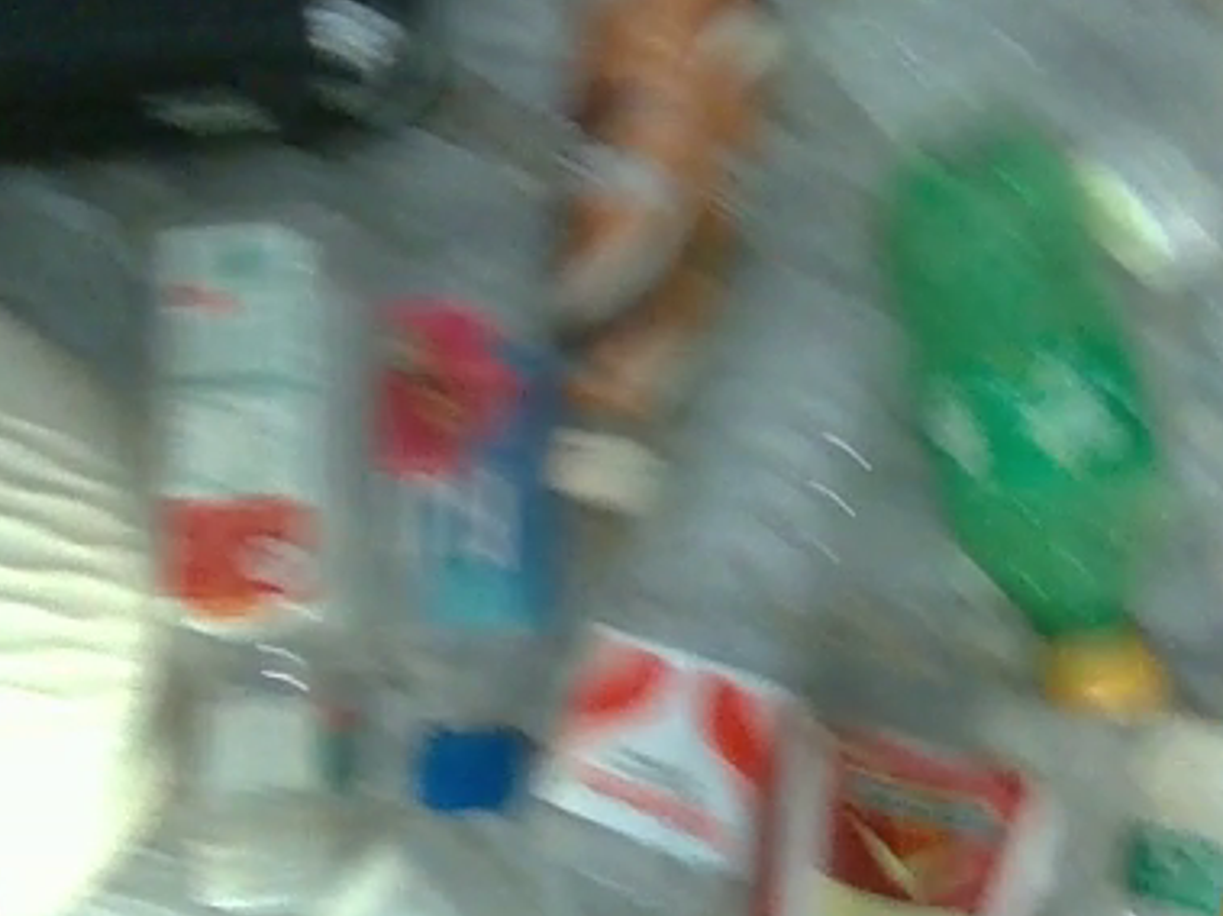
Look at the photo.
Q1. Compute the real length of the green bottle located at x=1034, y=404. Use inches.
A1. approx. 6.5in

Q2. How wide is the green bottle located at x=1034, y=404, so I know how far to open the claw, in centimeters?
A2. approx. 5.6cm

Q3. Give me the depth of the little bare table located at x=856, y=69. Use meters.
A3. approx. 0.415m

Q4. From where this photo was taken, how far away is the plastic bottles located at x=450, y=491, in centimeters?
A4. approx. 35.8cm

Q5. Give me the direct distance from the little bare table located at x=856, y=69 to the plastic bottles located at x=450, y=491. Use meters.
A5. approx. 0.196m

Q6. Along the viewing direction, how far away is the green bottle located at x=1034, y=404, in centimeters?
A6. approx. 32.9cm

